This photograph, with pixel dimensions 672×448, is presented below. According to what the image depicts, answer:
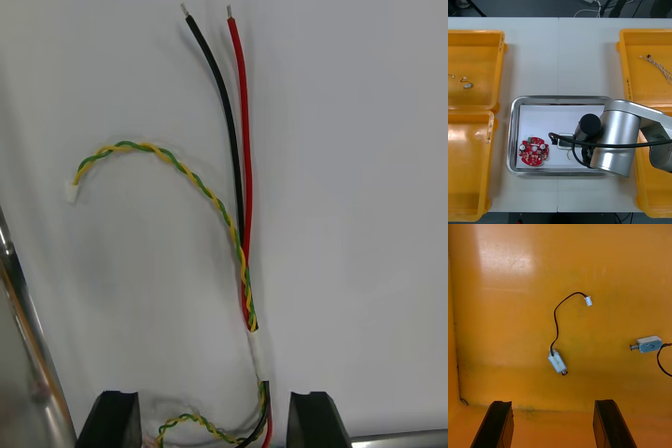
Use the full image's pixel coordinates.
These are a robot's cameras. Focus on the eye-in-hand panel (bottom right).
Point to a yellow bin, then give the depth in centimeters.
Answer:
(560, 232), 15.1 centimeters

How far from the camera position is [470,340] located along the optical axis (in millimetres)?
184

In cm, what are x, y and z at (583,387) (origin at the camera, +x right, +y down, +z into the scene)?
(2.5, 5.6, 20.5)

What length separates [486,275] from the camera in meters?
0.162

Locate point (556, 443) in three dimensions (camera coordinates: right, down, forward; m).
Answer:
(-0.003, 0.101, 0.181)

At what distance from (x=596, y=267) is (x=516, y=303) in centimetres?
8.1

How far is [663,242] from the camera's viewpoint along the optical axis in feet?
0.508

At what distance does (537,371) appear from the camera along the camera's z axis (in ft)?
0.647

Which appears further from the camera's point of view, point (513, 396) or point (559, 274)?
point (513, 396)

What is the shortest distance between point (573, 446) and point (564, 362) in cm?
7.8

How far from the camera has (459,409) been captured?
0.675 feet

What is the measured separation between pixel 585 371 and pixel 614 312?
2.70 inches

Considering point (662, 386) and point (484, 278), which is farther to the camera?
point (662, 386)

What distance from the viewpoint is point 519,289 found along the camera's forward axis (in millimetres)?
167

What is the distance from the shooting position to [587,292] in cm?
16.9

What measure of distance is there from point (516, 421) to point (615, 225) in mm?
214

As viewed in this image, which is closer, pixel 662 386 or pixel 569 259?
pixel 569 259

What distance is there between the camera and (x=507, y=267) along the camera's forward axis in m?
0.160
